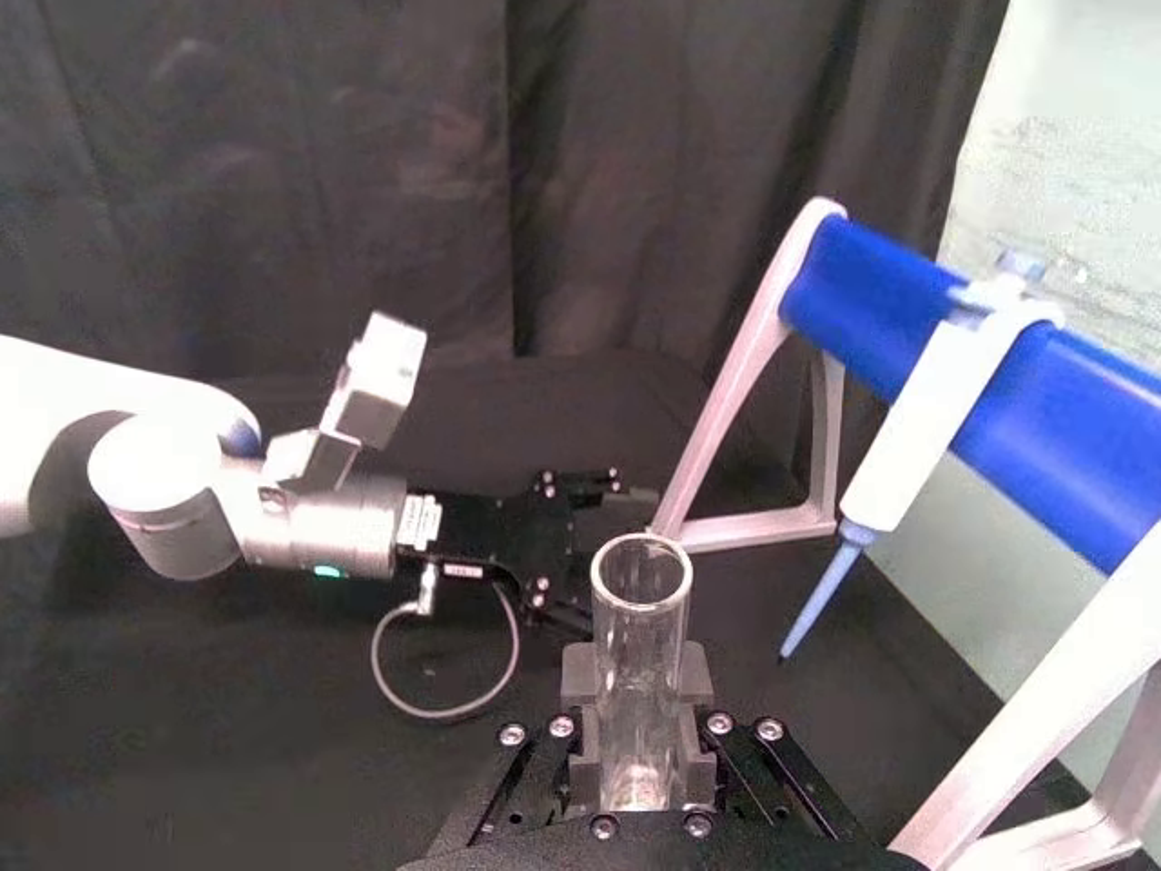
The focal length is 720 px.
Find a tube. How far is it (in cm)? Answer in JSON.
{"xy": [643, 576], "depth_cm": 13.9}
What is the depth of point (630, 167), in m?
0.746
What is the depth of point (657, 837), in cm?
9.9
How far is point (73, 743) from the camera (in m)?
0.398
